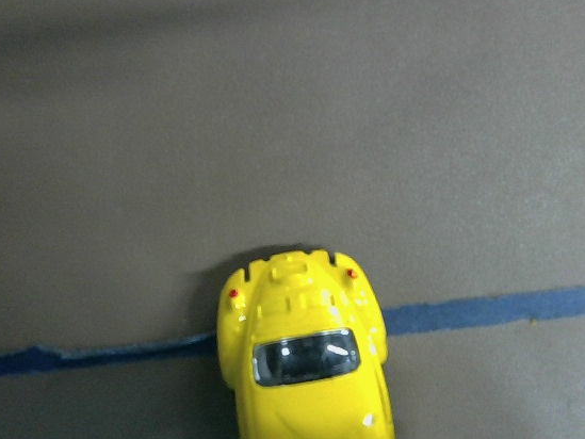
[INFO] depth reading for the spot at pixel (323, 150): 147 mm
[INFO] 3D dist the spot at pixel (410, 94) to the spot at pixel (378, 243): 45 mm
[INFO] the spot at pixel (502, 345) camera depth: 161 mm
[INFO] depth of the spot at pixel (583, 298): 160 mm
[INFO] the spot at pixel (194, 375) z-depth: 156 mm
[INFO] the spot at pixel (378, 243) depth value: 153 mm
